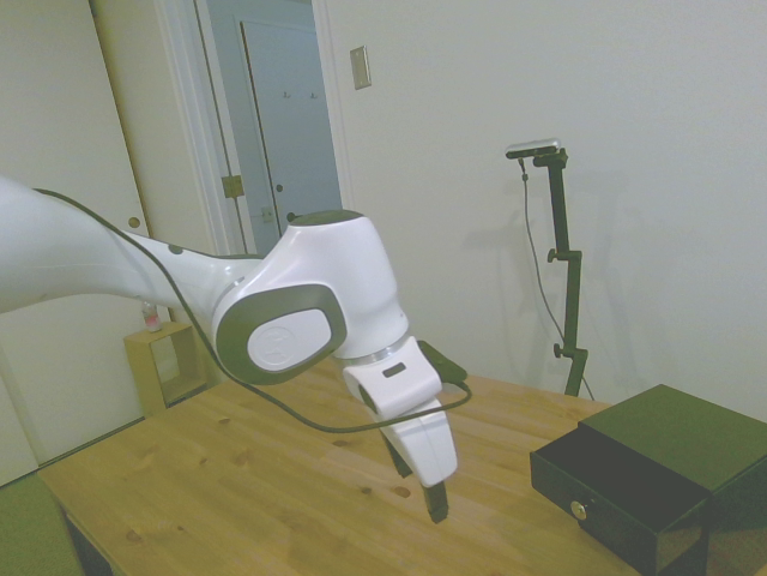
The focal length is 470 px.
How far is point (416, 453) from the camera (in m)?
0.418
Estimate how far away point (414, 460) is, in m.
0.420
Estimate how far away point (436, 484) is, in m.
0.488
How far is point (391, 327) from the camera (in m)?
0.448
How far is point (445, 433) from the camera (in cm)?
42.6
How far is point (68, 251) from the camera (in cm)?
36.5
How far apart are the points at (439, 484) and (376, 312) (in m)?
0.200
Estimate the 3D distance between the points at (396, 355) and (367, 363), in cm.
2.8
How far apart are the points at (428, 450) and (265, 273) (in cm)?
21.4
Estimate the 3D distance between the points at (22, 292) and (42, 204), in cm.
6.5
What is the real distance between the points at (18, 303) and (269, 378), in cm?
18.9
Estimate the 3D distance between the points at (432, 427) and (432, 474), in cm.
4.4
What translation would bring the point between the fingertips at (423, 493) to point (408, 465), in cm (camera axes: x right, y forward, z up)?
-1.7, 3.2, 2.2
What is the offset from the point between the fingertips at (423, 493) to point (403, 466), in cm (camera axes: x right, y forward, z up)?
-2.3, 2.9, 2.2
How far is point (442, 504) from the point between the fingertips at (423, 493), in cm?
5.7
